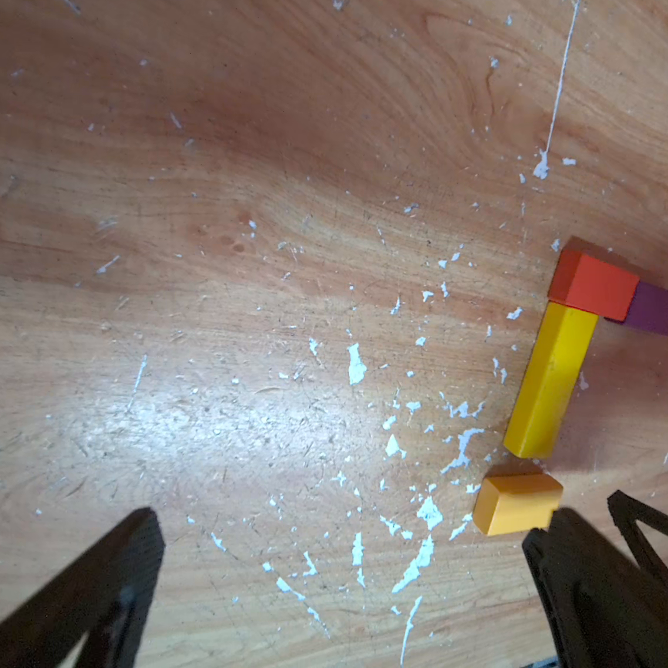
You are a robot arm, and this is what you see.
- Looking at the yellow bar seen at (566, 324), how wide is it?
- Roughly 3.2 cm
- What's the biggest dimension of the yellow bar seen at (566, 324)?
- Roughly 8.9 cm
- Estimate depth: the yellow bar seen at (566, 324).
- Roughly 23.0 cm
